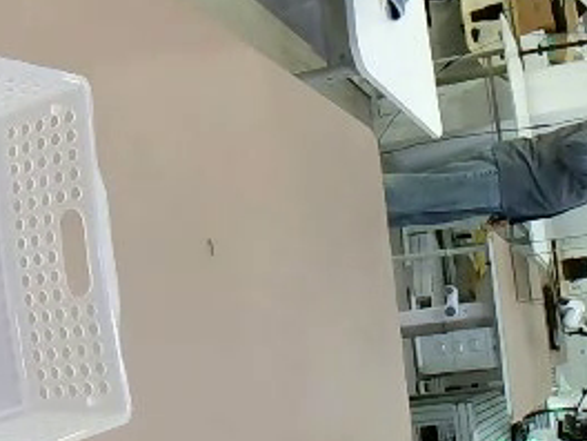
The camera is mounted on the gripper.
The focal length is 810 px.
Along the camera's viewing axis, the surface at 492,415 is 270.3 centimetres out.
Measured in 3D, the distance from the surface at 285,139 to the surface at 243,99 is 10.5 centimetres.
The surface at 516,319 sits 294.1 centimetres from the camera.
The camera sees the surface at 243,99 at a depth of 84.7 centimetres.
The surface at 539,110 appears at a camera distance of 442.5 centimetres.
